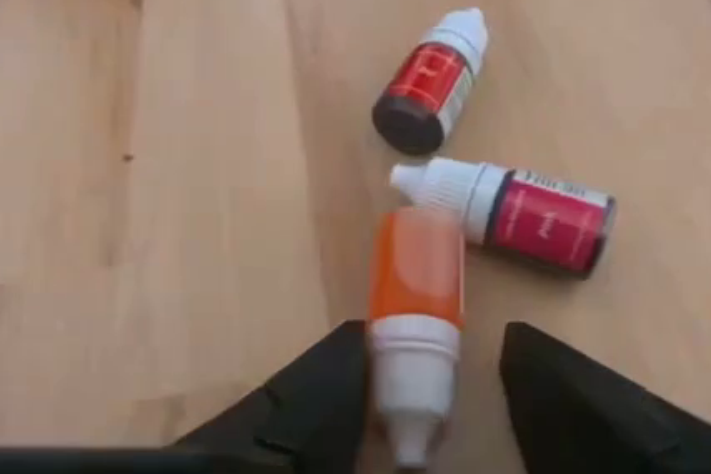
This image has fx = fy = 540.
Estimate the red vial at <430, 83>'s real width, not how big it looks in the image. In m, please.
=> 0.017 m
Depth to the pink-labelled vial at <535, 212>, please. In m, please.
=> 0.106 m
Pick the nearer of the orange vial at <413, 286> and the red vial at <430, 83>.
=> The orange vial
